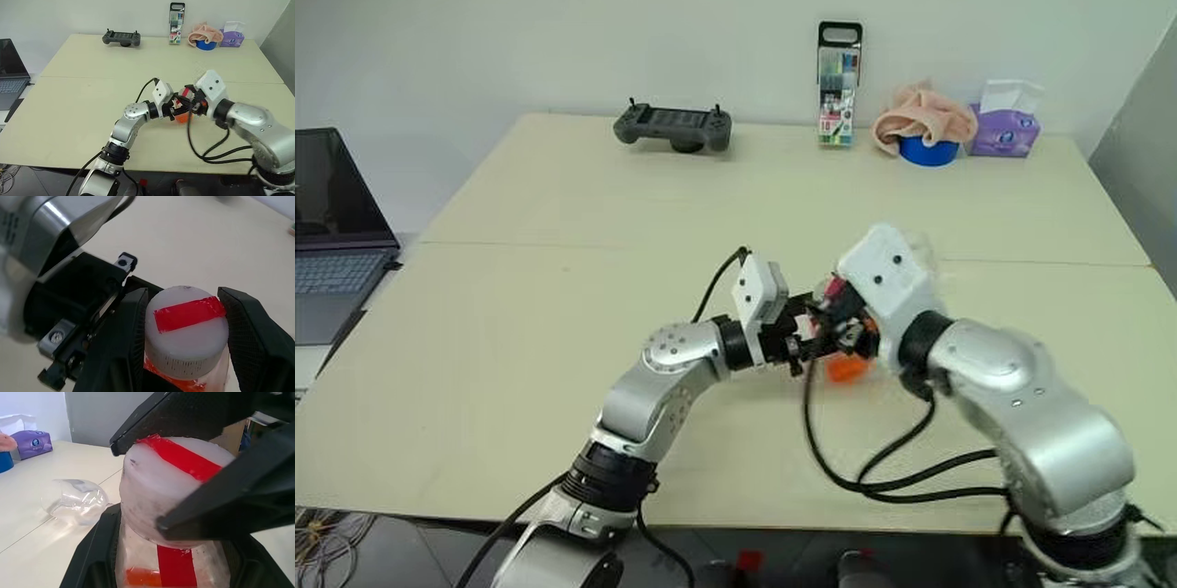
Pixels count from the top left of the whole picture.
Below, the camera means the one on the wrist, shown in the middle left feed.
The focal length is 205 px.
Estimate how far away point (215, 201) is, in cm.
54.9
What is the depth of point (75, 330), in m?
0.103
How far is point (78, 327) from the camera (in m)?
0.104
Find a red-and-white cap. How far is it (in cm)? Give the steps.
Location: (187, 322)
Edges: (186, 286), (186, 380)
Size in pixels = 380 - 286 = 94 px
Real size ~ 4.2 cm
Distance from the camera = focal length * real size / size in pixels = 205 * 4.2 / 94 = 9.2 cm
